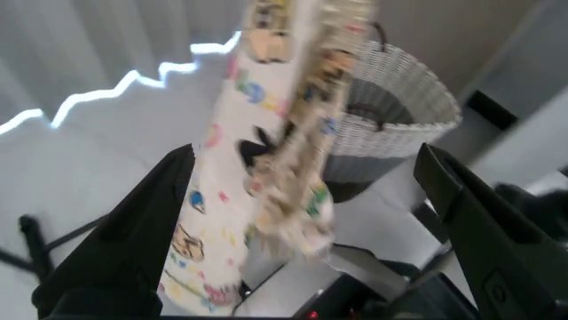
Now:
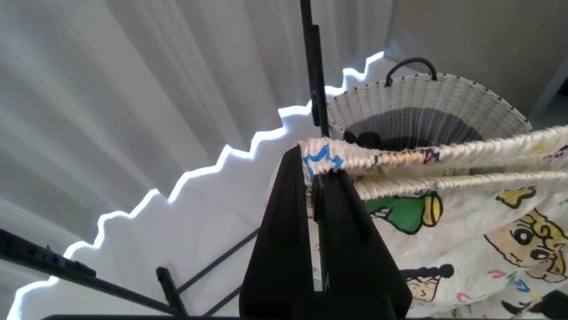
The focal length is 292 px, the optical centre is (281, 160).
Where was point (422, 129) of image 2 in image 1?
[361, 103]
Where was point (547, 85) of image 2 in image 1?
[460, 92]
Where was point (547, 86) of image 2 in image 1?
[460, 93]
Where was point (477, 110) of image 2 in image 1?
[415, 90]
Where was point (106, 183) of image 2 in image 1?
out of view
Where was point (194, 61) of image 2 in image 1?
out of view
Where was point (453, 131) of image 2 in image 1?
[388, 109]
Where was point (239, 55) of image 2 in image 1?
out of view
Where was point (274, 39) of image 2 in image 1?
out of view
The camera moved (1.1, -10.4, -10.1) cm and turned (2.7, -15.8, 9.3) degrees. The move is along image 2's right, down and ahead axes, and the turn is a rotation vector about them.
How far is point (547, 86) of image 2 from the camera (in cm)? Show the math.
Match in image 1: (460, 93)
Lens distortion: small
Without the rotation = (460, 93) rotated by (-2.7, 15.8, -9.3) degrees = (576, 51)
Parallax in y = 51 - 86 = -35 px
Pixels from centre = 51 - 160 = -109 px
Depth = (focal length × move down - pixels from centre × move ahead) / parallax = (292 × (-10.4) - (-109) × (-10.1)) / (-35) = (-3036.8 - 1100.9) / (-35) = -4137.7 / (-35) = 118.2 cm
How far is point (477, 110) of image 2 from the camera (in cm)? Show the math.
Match in image 1: (415, 90)
Lens distortion: small
Without the rotation = (415, 90) rotated by (-2.7, 15.8, -9.3) degrees = (511, 62)
Parallax in y = 62 - 110 = -48 px
Pixels from centre = 62 - 160 = -98 px
Depth = (focal length × move down - pixels from centre × move ahead) / parallax = (292 × (-10.4) - (-98) × (-10.1)) / (-48) = (-3036.8 - 989.8) / (-48) = -4026.6 / (-48) = 83.9 cm
